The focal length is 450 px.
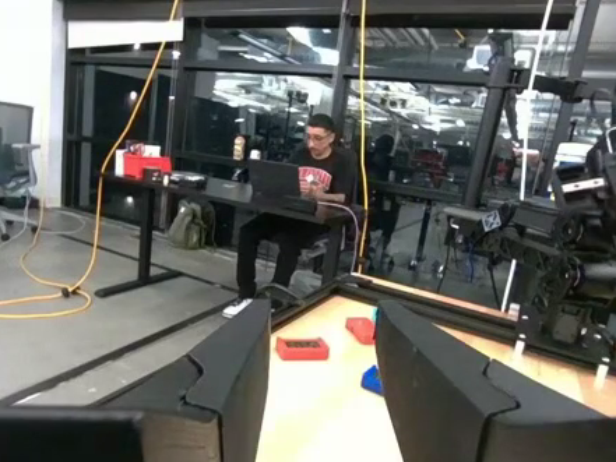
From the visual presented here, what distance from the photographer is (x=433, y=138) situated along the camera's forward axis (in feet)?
12.36

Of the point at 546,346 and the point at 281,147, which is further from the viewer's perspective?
the point at 281,147

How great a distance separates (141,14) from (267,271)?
2698 millimetres

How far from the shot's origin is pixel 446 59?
3.61 m

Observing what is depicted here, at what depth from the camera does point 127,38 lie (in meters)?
4.24

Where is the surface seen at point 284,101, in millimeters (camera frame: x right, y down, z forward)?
(-215, -1146, 4013)

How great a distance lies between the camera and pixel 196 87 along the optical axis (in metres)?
4.26

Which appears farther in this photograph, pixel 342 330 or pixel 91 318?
pixel 91 318

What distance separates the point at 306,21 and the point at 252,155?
120.7 cm

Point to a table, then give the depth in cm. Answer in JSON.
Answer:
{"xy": [320, 390], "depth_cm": 49.8}

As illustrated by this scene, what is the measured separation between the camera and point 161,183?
248.8 cm

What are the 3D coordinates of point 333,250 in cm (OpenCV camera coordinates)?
(12.7, 10.2, 235.8)

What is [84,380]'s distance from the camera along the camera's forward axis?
187.4cm

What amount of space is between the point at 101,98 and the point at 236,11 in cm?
176.3

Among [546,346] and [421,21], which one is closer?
[546,346]

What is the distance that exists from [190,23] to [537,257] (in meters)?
4.22

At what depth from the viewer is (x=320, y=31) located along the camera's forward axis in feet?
12.71

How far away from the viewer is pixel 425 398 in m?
0.08
